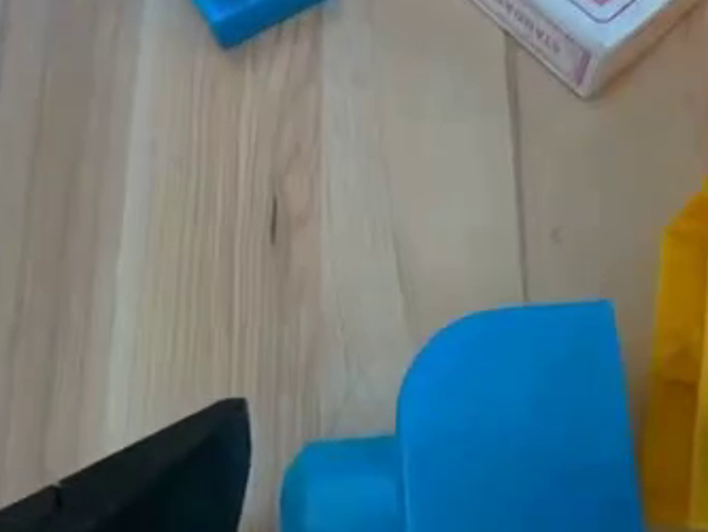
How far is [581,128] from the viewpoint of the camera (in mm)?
151

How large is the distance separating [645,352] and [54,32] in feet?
0.497

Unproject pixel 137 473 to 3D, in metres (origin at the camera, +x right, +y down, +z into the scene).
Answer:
(-0.024, 0.023, 0.079)

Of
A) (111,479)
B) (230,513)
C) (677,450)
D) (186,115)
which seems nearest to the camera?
(111,479)

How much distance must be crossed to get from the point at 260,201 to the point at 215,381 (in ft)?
0.131

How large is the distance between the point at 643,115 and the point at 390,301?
0.071 metres

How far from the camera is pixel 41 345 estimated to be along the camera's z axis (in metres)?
0.148

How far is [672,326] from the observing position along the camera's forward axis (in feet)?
0.414

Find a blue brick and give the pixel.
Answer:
(517, 484)

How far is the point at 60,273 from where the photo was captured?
15.3 cm

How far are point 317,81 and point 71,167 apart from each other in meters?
0.057

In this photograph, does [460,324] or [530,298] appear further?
[530,298]

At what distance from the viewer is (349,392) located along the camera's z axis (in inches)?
5.46

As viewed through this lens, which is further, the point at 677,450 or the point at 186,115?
the point at 186,115

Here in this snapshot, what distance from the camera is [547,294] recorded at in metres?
0.140

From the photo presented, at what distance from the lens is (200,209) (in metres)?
0.154

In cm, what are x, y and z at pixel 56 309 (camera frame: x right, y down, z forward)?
(-6.1, 0.9, 15.0)

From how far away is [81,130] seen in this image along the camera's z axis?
16.3cm
